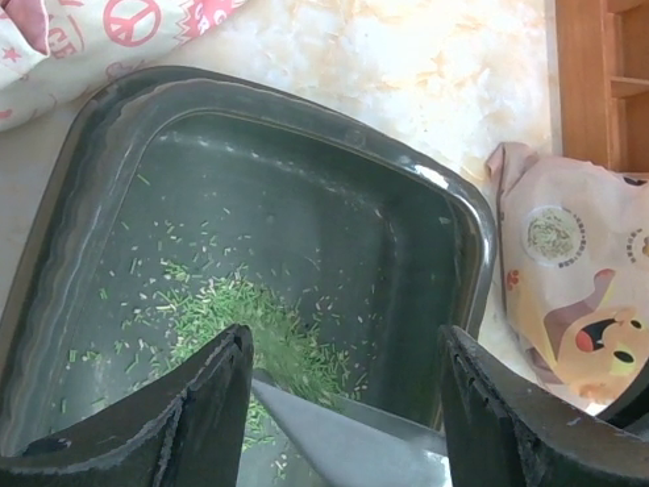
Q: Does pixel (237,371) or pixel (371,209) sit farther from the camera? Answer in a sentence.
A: Pixel (371,209), it's more distant.
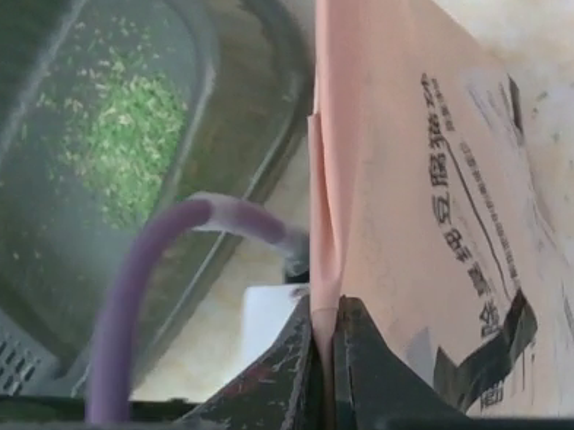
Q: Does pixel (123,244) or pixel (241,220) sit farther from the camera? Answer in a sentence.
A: Pixel (123,244), it's more distant.
